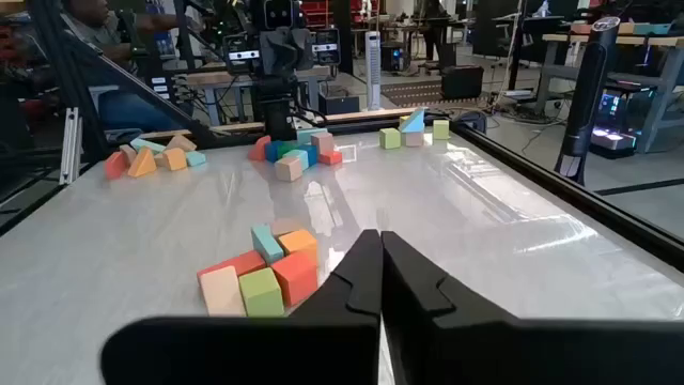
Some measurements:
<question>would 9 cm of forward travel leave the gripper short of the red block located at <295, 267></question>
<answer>Yes</answer>
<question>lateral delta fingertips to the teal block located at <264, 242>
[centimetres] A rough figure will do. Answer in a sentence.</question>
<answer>The left-right offset of the teal block located at <264, 242> with respect to the end effector is 9 cm left.</answer>
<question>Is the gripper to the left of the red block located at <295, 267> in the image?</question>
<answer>No</answer>
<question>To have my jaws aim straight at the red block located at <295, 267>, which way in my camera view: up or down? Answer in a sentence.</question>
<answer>In image space, the end effector points at the red block located at <295, 267> after moving down.</answer>
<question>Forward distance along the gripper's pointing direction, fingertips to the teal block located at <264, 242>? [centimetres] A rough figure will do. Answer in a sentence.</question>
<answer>Looking down the gripper's axis, the fingertips are behind the teal block located at <264, 242> by 21 cm.</answer>
